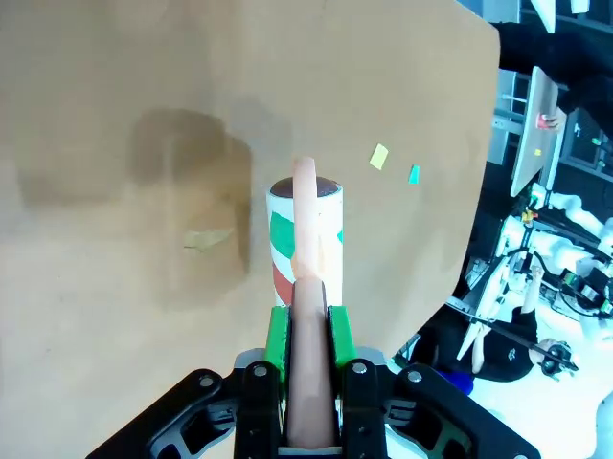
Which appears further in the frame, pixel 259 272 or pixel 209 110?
pixel 259 272

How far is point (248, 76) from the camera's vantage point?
0.656 ft

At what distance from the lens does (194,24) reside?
16.1 cm

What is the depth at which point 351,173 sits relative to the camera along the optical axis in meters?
0.31

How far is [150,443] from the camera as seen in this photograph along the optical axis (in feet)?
0.26

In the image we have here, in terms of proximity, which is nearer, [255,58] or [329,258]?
[329,258]

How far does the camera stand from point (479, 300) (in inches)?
65.52

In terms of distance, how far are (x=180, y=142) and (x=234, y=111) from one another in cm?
4.0

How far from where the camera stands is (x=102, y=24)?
127 millimetres

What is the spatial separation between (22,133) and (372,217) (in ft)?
1.04

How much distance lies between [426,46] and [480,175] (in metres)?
0.36

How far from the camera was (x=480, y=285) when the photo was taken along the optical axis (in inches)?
66.44

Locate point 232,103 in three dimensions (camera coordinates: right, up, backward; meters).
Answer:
(-0.045, 0.081, -0.200)

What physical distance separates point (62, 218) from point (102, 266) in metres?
0.04

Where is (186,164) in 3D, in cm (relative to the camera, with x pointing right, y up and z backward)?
(-7.0, 4.1, -19.2)

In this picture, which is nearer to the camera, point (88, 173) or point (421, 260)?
point (88, 173)

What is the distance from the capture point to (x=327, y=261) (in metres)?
0.18

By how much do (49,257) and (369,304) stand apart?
365mm

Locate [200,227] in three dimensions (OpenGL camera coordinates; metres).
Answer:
(-0.067, 0.005, -0.214)

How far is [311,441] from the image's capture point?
9.5 cm

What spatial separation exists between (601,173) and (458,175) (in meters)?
4.02

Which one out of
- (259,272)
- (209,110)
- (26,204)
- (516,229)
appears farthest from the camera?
(516,229)

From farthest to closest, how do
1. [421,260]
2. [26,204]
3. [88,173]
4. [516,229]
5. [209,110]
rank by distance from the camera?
[516,229], [421,260], [209,110], [88,173], [26,204]
